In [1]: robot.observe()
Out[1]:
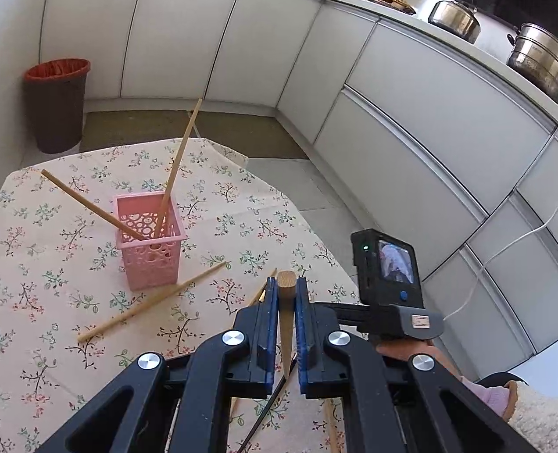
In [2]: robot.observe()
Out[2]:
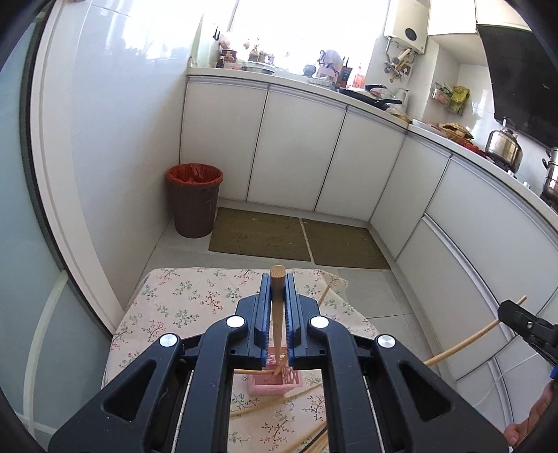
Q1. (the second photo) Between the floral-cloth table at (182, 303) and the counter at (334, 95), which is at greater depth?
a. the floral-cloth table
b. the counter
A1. b

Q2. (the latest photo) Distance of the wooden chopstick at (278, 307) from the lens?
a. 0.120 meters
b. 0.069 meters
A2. a

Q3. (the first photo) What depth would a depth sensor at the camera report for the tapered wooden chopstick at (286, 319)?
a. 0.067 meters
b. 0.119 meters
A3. b

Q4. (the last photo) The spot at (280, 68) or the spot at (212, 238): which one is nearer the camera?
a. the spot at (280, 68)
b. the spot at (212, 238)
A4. b

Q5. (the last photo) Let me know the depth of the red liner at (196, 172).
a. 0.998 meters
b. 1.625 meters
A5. a

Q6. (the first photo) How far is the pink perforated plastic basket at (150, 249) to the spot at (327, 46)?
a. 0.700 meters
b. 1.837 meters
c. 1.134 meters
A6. c

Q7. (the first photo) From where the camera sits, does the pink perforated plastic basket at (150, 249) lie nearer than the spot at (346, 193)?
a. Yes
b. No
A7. a

